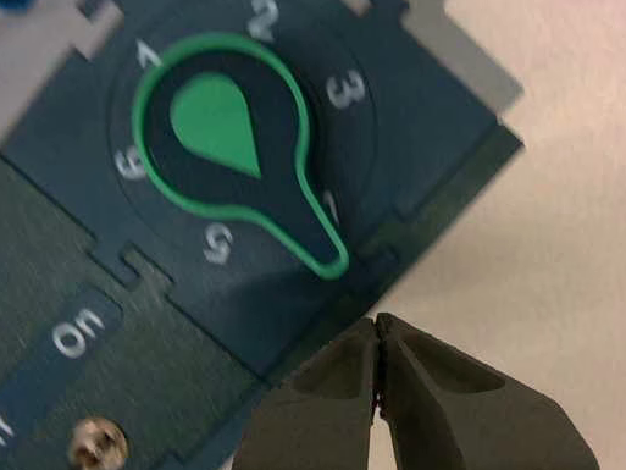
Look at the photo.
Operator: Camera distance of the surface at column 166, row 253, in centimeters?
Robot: 15 centimeters.
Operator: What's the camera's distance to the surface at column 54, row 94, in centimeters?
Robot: 15 centimeters.
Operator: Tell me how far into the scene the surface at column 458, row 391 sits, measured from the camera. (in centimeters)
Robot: 9 centimeters.
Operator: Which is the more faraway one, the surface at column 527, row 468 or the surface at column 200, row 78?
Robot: The surface at column 200, row 78.
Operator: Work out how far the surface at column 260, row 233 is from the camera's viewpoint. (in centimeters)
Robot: 15 centimeters.
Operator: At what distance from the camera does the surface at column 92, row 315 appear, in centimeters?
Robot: 16 centimeters.
